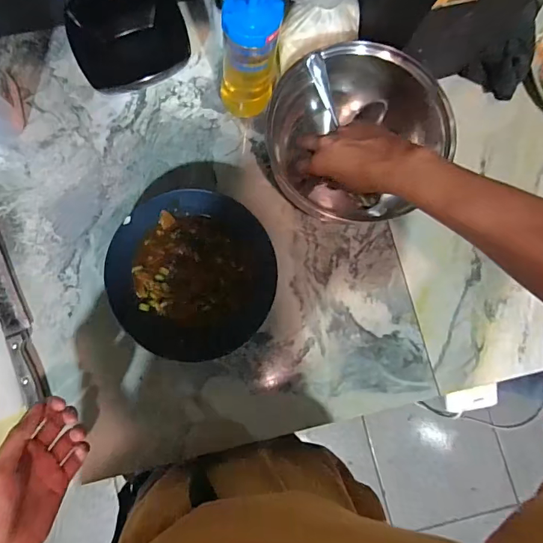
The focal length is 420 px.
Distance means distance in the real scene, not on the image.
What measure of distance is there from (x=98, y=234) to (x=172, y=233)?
0.102 m

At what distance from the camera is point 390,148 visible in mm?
425

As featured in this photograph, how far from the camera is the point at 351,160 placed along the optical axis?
0.451 m

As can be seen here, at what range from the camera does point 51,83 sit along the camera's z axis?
1.722 ft

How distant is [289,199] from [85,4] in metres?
0.361

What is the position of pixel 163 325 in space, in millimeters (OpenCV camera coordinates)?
(-134, 63, 506)

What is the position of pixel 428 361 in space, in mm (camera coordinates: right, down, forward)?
(190, 107, 555)

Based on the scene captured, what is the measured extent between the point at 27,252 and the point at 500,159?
634mm

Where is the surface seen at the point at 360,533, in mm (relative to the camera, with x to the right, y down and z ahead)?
(56, 170, 303)

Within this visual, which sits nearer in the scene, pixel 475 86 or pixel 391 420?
pixel 475 86

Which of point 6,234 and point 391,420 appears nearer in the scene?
point 6,234

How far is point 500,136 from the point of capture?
0.586 meters

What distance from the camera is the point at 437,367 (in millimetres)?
554

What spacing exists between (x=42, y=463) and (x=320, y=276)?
1.197 ft

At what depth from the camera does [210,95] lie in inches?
21.60

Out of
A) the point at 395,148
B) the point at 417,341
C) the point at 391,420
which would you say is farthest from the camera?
the point at 391,420

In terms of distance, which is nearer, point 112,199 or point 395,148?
point 395,148

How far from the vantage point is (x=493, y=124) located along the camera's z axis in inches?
22.94

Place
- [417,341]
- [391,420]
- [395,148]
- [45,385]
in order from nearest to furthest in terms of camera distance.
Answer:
[395,148], [45,385], [417,341], [391,420]

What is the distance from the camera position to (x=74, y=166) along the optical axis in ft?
1.710

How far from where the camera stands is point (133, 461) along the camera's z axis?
0.494 m

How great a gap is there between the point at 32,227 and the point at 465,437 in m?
1.449

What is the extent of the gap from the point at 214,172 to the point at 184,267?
13.5 cm
